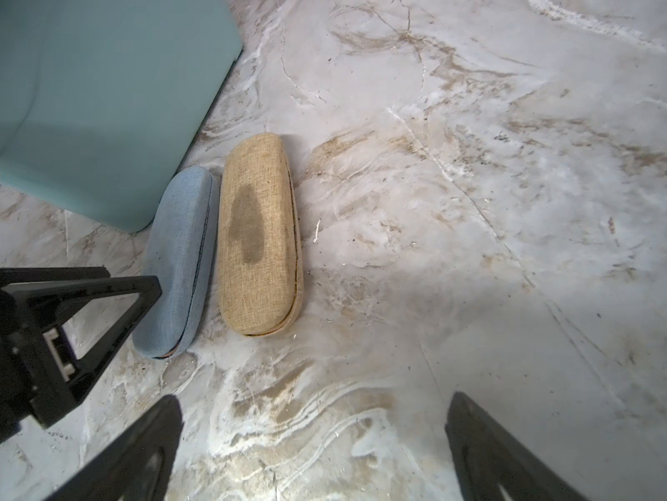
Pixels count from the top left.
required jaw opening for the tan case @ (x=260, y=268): 0.06 m
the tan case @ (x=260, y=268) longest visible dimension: 0.15 m
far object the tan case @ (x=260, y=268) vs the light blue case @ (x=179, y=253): the light blue case
